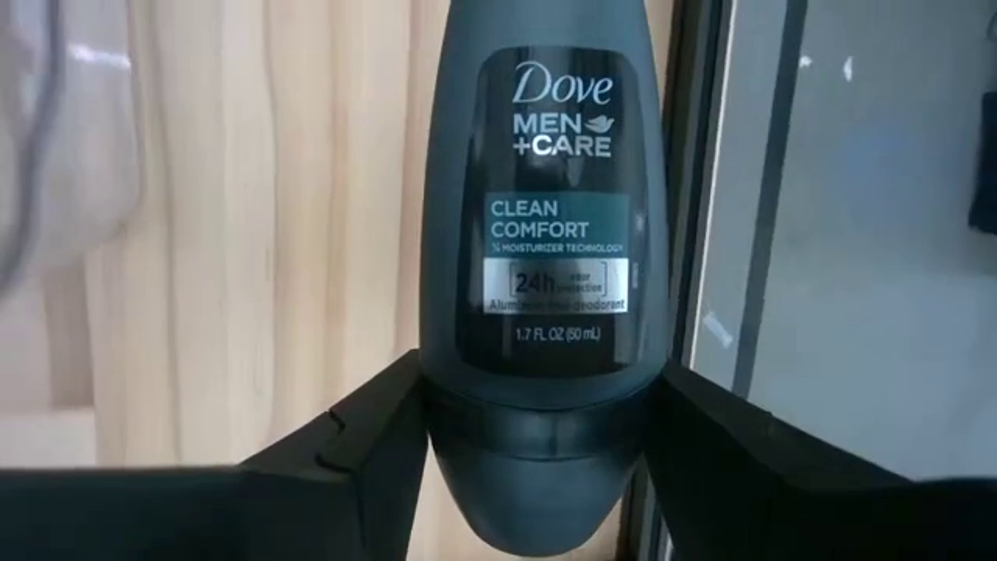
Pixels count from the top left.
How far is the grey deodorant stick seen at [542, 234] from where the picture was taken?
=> about 83 mm
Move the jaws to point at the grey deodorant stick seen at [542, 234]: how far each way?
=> left: 3 mm; up: 34 mm
